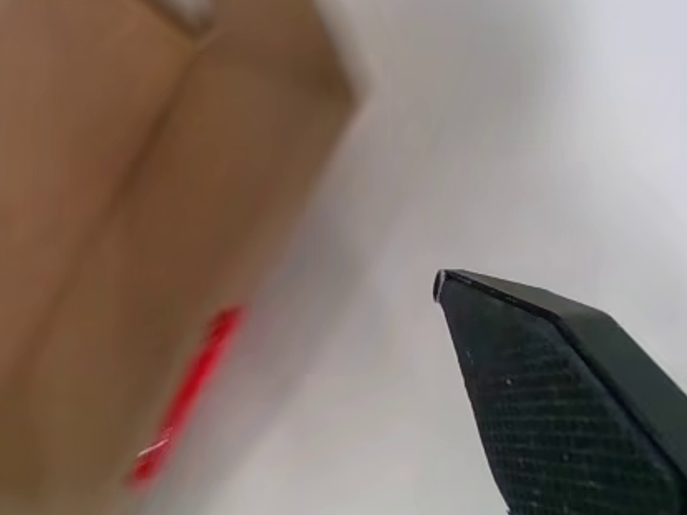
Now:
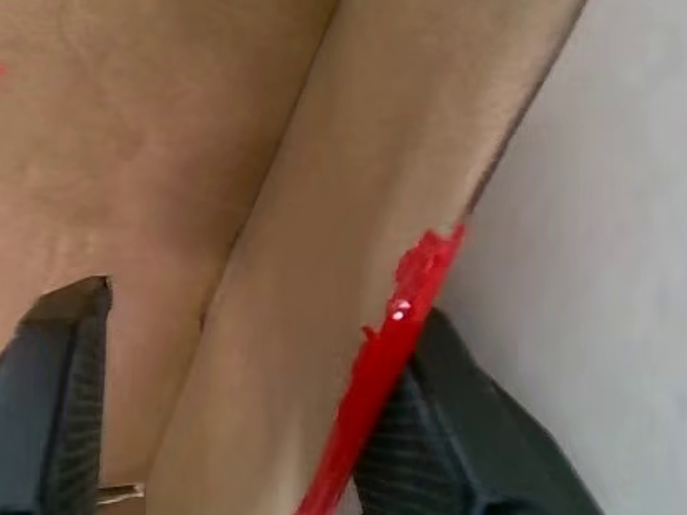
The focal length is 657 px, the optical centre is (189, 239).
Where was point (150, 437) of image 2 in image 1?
out of view
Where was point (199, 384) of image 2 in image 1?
[41, 395]
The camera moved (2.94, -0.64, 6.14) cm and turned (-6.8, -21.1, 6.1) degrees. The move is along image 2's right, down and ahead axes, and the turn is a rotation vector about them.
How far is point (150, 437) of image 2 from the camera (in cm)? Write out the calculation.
Match in image 1: out of view, so can't triangulate
Depth ≈ 14.1 cm
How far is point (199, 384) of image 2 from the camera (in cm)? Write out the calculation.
Match in image 1: (41, 395)
Lens distortion: small
Without the rotation = (41, 395) rotated by (6.8, 21.1, -6.1) degrees = (299, 314)
Shift in x = 299 - 199 = 100 px
Pixels from centre = 299 - 189 = 110 px
Depth = (focal length × move right - pixels from centre × move ahead) / shift = (657 × 2.94 - 110 × 6.14) / 100 = (1931.58 - 675.4) / 100 = 1256.18 / 100 = 12.6 cm
